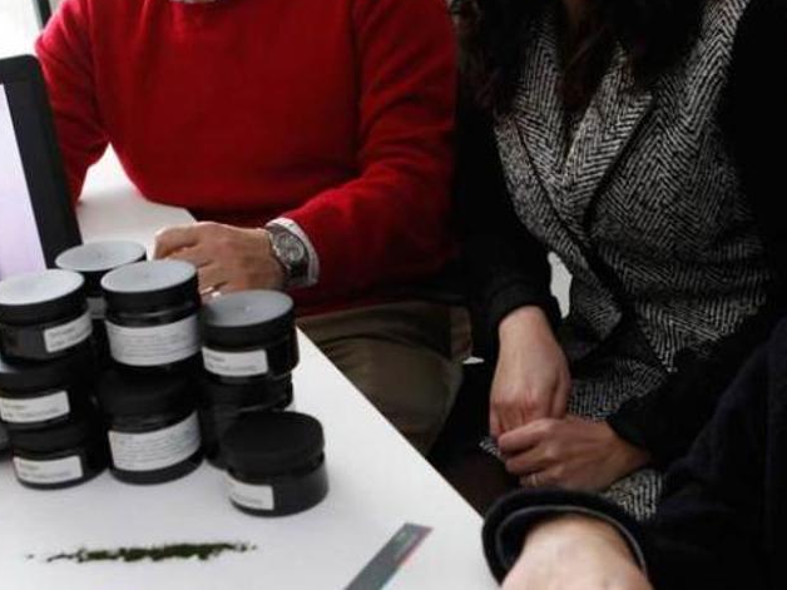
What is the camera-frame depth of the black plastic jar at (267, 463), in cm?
88.2
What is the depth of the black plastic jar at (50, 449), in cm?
94.4
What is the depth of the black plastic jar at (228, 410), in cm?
93.3
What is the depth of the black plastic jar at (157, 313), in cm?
91.3
